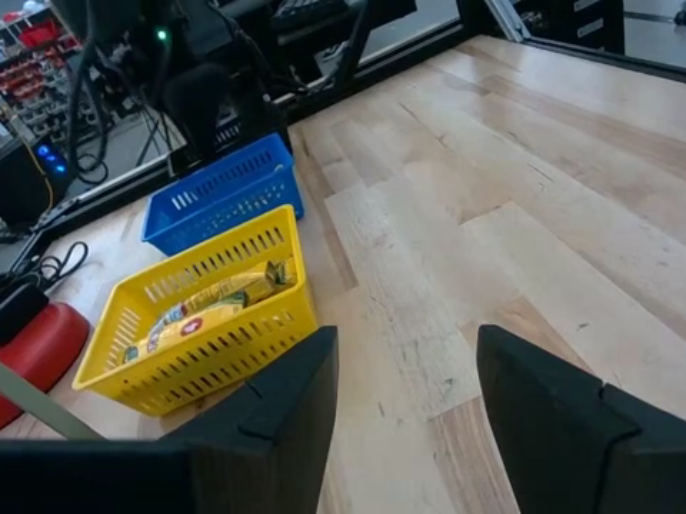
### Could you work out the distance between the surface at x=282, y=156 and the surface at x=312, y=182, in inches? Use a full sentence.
From the surface at x=282, y=156 to the surface at x=312, y=182 it is 1.9 in.

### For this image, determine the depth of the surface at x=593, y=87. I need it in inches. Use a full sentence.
The surface at x=593, y=87 is at a depth of 17.0 in.

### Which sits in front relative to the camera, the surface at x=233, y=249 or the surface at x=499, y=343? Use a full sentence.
Of the surface at x=233, y=249 and the surface at x=499, y=343, the lower depth value goes to the surface at x=499, y=343.

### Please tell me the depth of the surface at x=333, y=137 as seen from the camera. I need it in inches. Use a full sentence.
The camera sees the surface at x=333, y=137 at a depth of 23.4 in.

